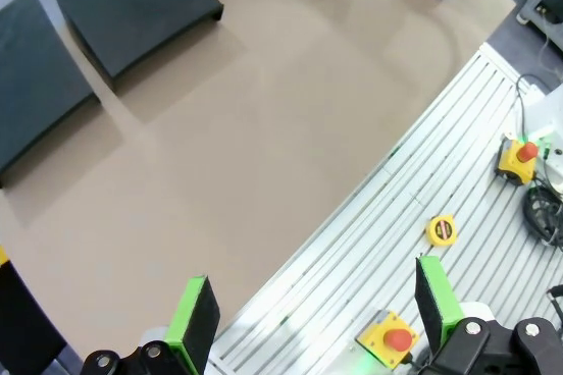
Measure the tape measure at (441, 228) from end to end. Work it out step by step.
True size ≈ 5.8 cm
Edge pixels: (441, 216), (441, 246)
Apparent size = 246 - 216 = 30 px
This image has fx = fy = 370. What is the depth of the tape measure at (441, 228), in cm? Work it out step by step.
Distance from the camera = focal length * true size / apparent size = 370 * 5.8 / 30 = 71.5 cm
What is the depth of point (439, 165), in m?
0.756
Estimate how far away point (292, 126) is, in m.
0.567
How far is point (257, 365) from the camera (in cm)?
56.4
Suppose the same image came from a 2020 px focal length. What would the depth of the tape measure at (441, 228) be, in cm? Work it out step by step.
Distance from the camera = focal length * true size / apparent size = 2020 * 5.8 / 30 = 390.5 cm
